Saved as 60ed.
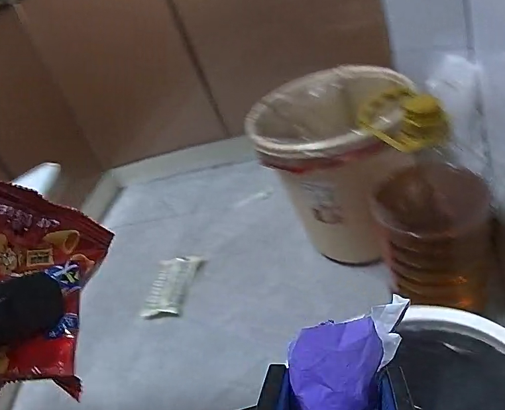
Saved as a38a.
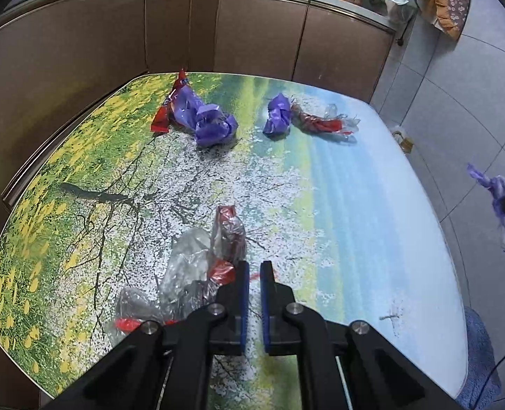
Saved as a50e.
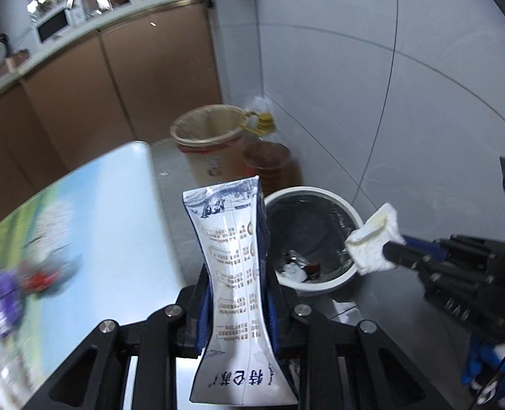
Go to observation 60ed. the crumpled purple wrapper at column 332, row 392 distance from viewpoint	0.10 metres.
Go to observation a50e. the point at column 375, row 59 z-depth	0.27 metres.
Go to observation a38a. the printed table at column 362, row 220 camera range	0.20 metres.
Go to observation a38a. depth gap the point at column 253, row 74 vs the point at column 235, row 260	0.89 metres.
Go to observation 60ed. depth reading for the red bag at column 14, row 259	0.13 metres.
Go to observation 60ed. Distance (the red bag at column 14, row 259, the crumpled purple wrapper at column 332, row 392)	0.12 metres.
